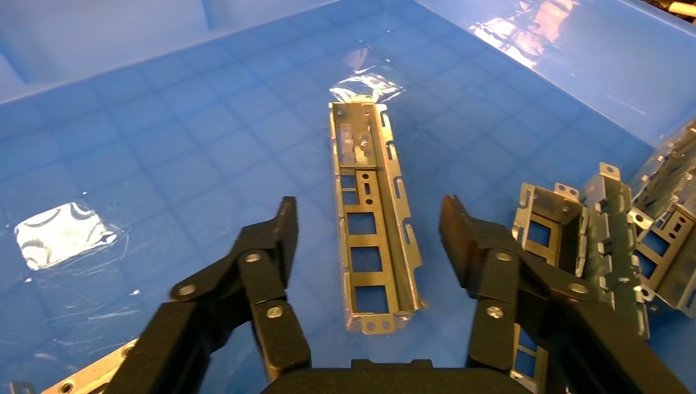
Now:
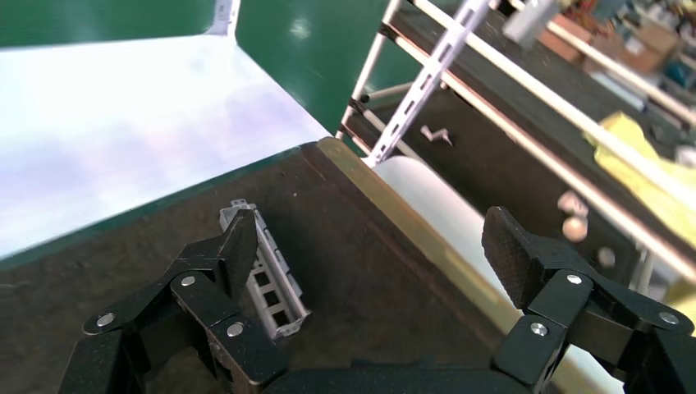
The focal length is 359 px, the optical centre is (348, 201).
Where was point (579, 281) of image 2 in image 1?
on the gripper
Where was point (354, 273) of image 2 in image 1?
out of view
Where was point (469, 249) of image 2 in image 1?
out of view
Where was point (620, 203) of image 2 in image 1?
out of view
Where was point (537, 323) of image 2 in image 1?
on the gripper
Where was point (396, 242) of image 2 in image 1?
out of view
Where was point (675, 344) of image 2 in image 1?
on the gripper
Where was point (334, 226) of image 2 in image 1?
out of view
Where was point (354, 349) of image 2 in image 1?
out of view
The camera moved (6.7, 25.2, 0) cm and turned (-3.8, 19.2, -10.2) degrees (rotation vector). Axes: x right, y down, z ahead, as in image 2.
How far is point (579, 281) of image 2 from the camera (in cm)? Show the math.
In image 1: it moves with the camera, so can't triangulate
Depth ≈ 10.4 cm
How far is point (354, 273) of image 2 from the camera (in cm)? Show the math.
In image 1: out of view, so can't triangulate
Depth ≈ 36.9 cm
